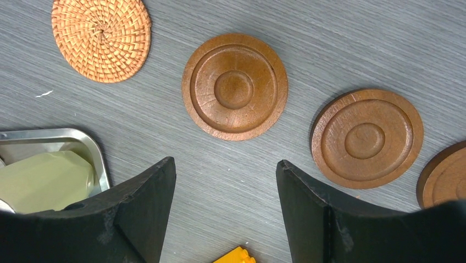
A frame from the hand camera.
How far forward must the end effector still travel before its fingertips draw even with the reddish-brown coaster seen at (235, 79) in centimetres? about 11.8 centimeters
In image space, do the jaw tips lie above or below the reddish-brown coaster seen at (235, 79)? below
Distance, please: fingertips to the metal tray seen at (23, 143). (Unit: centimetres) about 30.1 centimeters
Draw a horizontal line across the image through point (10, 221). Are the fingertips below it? no
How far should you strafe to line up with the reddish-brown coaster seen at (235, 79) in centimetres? 0.9 centimeters right
